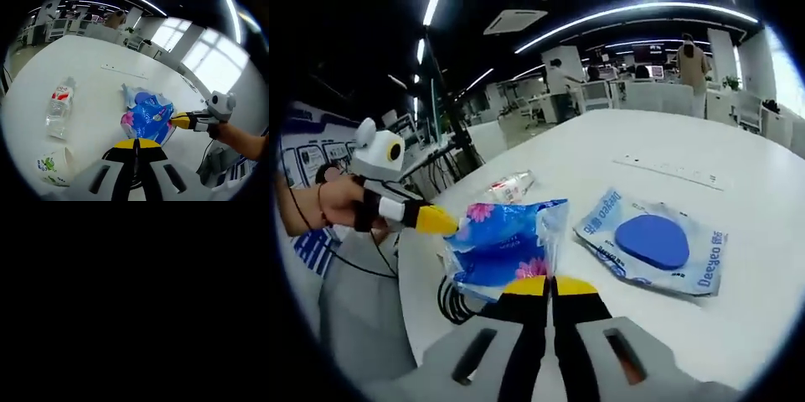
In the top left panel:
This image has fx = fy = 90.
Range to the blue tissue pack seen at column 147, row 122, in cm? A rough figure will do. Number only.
15

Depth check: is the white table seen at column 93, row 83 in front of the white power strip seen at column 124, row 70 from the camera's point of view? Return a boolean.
true

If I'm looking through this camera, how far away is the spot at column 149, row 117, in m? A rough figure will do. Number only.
0.16

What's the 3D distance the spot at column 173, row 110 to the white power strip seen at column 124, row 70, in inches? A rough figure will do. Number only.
14

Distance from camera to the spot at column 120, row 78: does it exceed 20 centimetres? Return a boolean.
true

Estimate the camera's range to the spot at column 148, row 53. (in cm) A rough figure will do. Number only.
307

